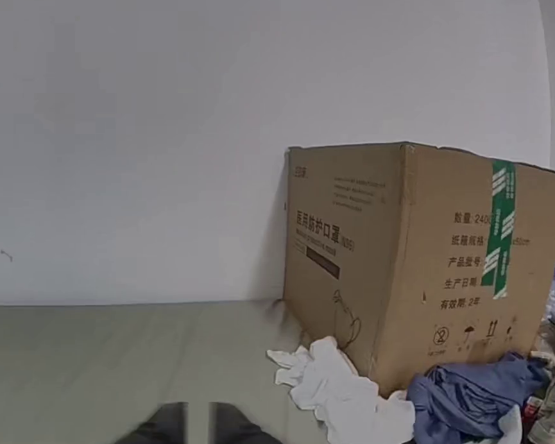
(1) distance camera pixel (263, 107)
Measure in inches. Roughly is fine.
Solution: about 44 in
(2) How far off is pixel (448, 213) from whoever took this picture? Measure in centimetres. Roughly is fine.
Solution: about 63 cm
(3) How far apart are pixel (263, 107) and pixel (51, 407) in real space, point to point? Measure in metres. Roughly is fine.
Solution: about 0.99 m
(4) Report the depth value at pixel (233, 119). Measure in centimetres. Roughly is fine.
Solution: about 110 cm
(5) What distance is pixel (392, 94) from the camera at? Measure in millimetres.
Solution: about 1246 mm
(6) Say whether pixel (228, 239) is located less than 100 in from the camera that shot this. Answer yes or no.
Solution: yes
